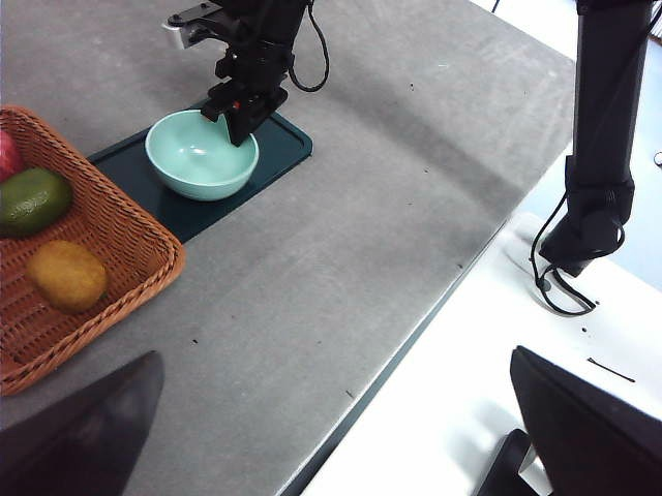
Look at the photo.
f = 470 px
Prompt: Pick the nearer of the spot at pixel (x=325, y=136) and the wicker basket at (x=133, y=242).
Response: the wicker basket at (x=133, y=242)

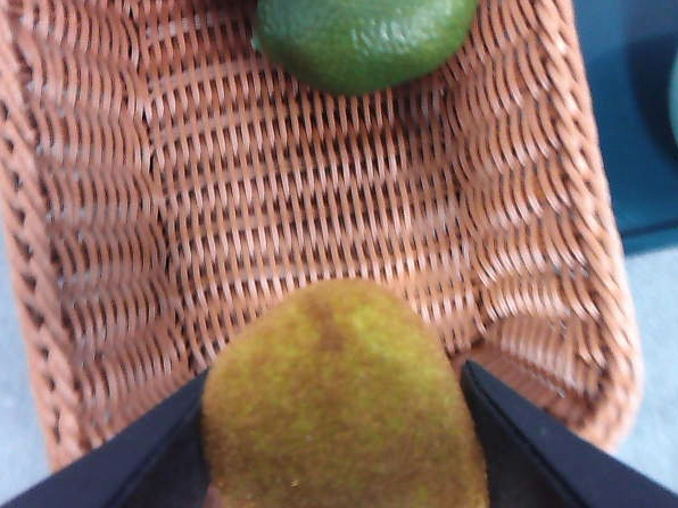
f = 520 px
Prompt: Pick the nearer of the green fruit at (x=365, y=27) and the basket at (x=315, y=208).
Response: the green fruit

